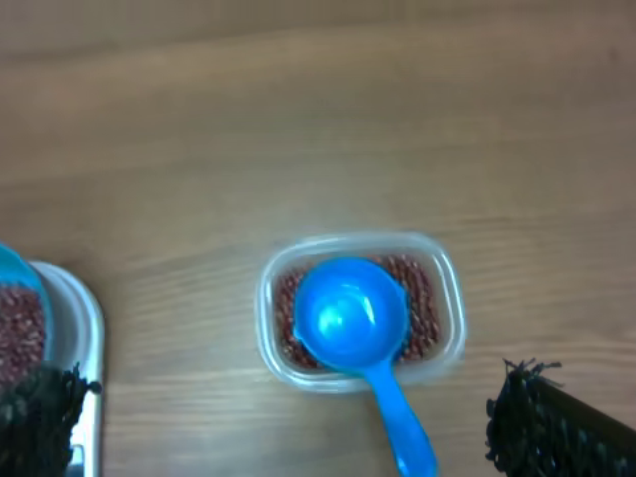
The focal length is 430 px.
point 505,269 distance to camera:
0.425 m
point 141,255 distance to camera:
0.416 m
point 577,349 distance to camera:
0.406 m
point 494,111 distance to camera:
0.476 m
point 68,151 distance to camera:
0.445 m
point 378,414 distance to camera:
0.383 m
